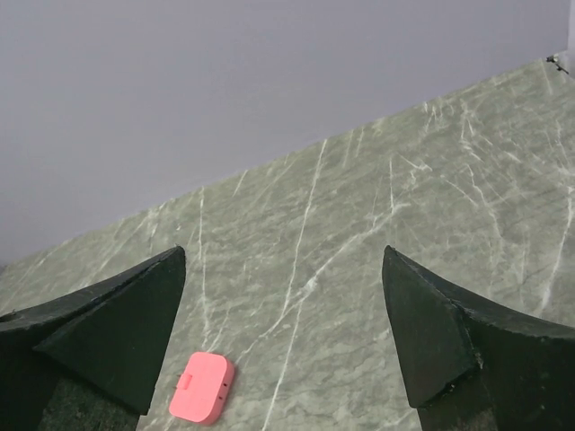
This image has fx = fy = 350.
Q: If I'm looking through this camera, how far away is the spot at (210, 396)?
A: approximately 13.7 inches
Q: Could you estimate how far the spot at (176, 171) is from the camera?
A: approximately 25.1 inches
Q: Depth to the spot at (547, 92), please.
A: approximately 17.7 inches
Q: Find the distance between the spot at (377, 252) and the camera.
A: approximately 15.6 inches
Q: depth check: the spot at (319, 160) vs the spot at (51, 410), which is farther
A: the spot at (319, 160)
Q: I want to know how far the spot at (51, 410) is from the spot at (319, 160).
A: approximately 20.0 inches
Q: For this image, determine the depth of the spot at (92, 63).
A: approximately 19.7 inches
